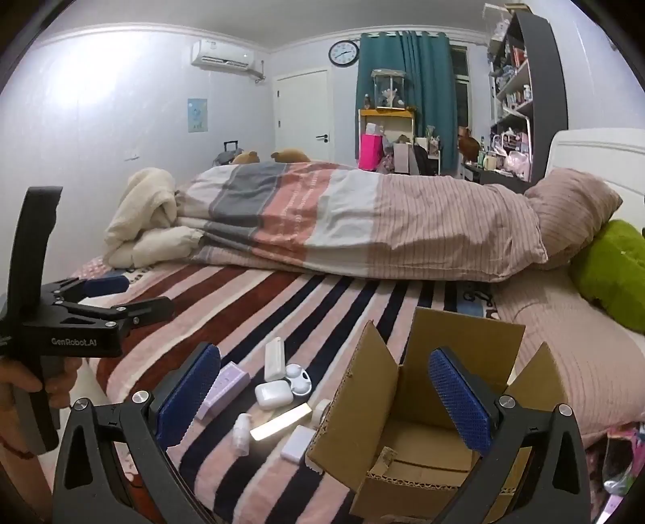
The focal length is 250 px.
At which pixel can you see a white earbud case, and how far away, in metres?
[273, 394], 0.322 metres

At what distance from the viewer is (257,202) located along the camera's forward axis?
708 mm

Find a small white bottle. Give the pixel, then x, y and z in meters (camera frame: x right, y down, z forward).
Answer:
(241, 435), at (-0.102, 0.202, 0.255)

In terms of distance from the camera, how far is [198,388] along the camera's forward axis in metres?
0.087

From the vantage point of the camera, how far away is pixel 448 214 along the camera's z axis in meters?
0.515

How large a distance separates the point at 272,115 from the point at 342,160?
1285mm

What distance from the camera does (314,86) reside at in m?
2.593

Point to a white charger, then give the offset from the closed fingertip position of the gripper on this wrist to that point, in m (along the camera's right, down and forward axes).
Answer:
(297, 443), offset (-0.032, 0.172, 0.127)

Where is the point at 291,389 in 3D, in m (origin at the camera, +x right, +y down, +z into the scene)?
(-0.046, 0.169, 0.339)

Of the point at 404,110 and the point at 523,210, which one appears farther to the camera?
the point at 404,110

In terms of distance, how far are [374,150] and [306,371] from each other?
8.368 feet

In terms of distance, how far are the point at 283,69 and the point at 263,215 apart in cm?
338.7

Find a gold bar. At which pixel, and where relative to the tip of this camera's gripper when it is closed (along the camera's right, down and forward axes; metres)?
(281,421), offset (-0.055, 0.155, 0.154)

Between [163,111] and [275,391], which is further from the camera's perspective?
[163,111]

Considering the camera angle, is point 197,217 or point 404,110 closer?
point 197,217

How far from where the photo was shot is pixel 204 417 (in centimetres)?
28.4

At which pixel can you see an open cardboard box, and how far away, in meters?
(419, 407), 0.261 meters

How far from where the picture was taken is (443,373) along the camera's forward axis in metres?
0.097

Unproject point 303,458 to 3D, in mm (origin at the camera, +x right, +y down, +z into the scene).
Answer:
(-23, 223, 243)

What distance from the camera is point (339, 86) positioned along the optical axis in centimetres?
247.8

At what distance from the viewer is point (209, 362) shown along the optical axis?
10.0 centimetres

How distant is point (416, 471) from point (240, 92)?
3.542 metres

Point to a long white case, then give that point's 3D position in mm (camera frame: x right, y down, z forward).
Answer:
(275, 358), at (-74, 131, 373)
